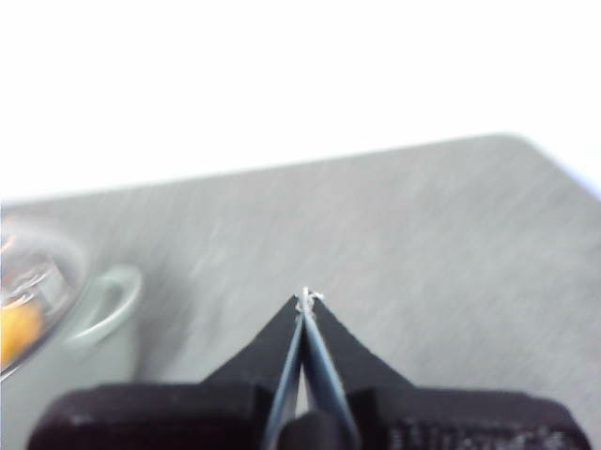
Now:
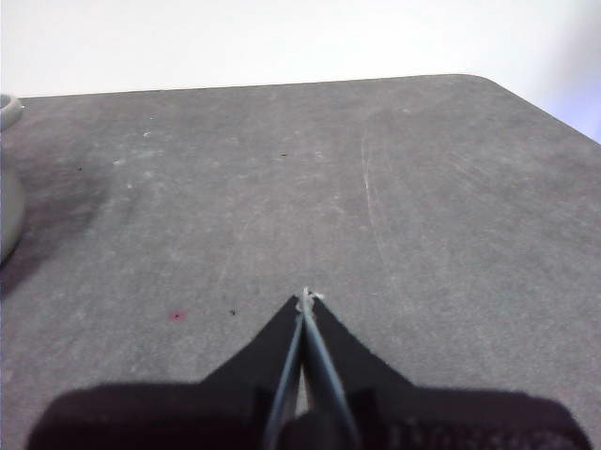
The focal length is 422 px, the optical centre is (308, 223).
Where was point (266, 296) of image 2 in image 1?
hidden
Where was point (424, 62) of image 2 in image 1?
[469, 129]
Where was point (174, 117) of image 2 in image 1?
[238, 200]
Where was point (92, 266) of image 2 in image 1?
hidden
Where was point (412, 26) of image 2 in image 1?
[458, 99]
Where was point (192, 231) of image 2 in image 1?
hidden
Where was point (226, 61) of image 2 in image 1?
[282, 137]
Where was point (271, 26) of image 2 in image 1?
[323, 107]
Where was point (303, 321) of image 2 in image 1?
on the gripper
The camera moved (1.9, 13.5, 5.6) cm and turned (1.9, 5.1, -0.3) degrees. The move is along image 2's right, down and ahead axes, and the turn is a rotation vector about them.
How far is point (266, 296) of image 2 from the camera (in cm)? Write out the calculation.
In image 1: hidden, so can't triangulate
Depth: about 29.9 cm
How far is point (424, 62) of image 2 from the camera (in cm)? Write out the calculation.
In image 1: (469, 129)
Lens distortion: small
With the camera's turn undone = (469, 129) rotated by (-1.9, -5.1, 0.3) degrees = (427, 147)
Disparity in y = 147 - 62 = 85 px
Pixels from centre = 147 - 223 = -76 px
Depth = (focal length * move down - pixels from centre * move ahead) / disparity = (422 * 13.5 - (-76) * 5.6) / 85 = (5697 - (-425.6)) / 85 = 6122.6 / 85 = 72.0 cm
